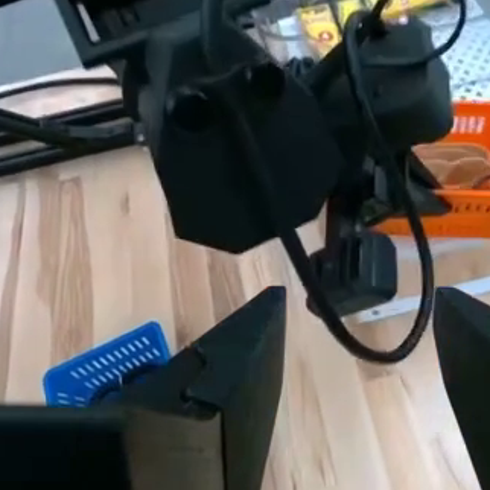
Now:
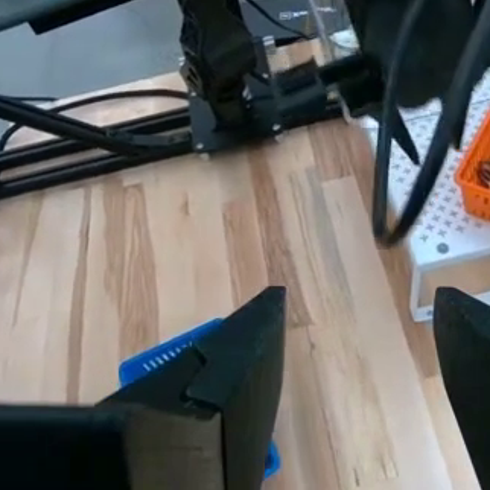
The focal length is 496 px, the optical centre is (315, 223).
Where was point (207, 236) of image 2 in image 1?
[147, 234]
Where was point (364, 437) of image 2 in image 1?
[303, 443]
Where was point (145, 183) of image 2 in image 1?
[83, 177]
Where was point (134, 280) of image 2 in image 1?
[68, 281]
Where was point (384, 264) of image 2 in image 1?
hidden
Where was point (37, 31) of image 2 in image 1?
out of view
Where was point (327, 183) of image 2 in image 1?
hidden
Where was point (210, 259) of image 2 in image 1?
[150, 258]
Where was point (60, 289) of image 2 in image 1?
out of view
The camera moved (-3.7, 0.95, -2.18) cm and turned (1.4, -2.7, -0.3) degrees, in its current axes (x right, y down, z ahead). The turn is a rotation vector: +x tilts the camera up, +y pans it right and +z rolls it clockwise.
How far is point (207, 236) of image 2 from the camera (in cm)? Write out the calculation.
In image 1: (147, 234)
Lens distortion: small
Corrected for the turn = (147, 234) rotated by (-1.4, 2.7, 0.3) degrees = (172, 245)
Disparity in x = 172 - 207 = -35 px
Pixels from centre = 172 - 315 = -143 px
Depth = (focal length * move right - pixels from centre * move ahead) / disparity = (496 * (-3.7) - (-143) * (-2.18)) / (-35) = (-1835.2 - 311.74) / (-35) = -2146.94 / (-35) = 61.3 cm
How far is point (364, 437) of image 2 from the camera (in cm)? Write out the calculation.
In image 1: (303, 443)
Lens distortion: small
Corrected for the turn = (303, 443) rotated by (-1.4, 2.7, 0.3) degrees = (325, 458)
Disparity in x = 325 - 364 = -39 px
Pixels from centre = 325 - 315 = 10 px
Depth = (focal length * move right - pixels from centre * move ahead) / disparity = (496 * (-3.7) - 10 * (-2.18)) / (-39) = (-1835.2 - (-21.8)) / (-39) = -1813.4 / (-39) = 46.5 cm
